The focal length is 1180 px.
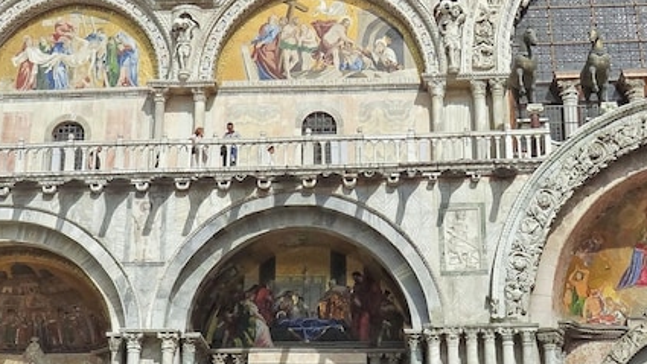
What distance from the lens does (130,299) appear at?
21.0 m

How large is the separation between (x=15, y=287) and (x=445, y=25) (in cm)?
1005

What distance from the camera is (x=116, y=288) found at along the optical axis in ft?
69.2

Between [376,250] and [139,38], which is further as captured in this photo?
[139,38]

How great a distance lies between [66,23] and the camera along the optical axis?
2536cm

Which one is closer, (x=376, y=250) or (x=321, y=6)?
(x=376, y=250)

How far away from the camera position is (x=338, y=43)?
24.8m

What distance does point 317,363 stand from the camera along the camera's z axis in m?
22.2

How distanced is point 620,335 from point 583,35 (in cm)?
712

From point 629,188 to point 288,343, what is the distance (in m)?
6.94

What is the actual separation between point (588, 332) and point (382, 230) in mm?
4161

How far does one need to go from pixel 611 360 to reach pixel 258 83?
9.09m

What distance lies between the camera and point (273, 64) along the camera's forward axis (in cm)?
2474

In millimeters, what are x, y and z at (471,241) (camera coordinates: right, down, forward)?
(2579, 1034, 20587)

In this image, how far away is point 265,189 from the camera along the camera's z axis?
69.5 feet

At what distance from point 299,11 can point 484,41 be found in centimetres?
400

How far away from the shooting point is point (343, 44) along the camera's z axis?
81.3 ft

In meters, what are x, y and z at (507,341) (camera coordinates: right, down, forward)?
(3.11, 2.70, 19.96)

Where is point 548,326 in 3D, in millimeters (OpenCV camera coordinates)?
(3863, 2475, 20218)

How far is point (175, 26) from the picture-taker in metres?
24.7
